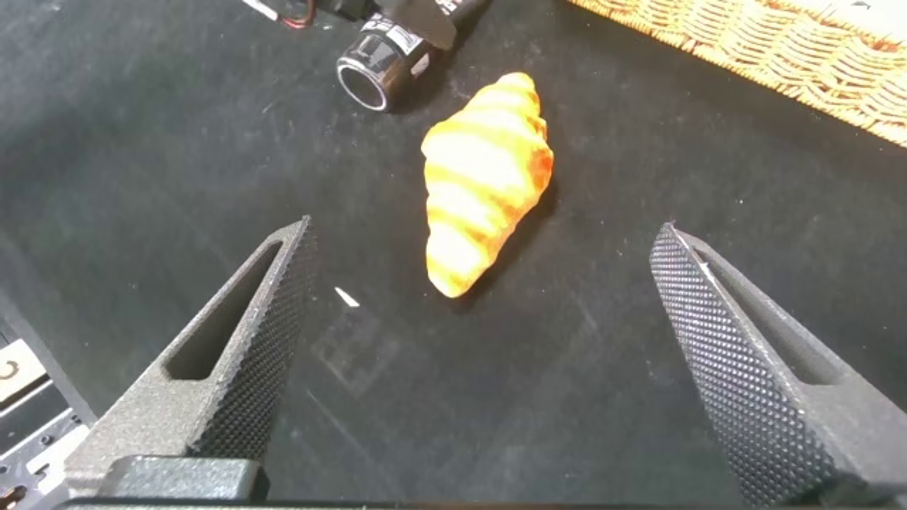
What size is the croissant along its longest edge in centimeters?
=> 11.7
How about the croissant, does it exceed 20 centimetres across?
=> no
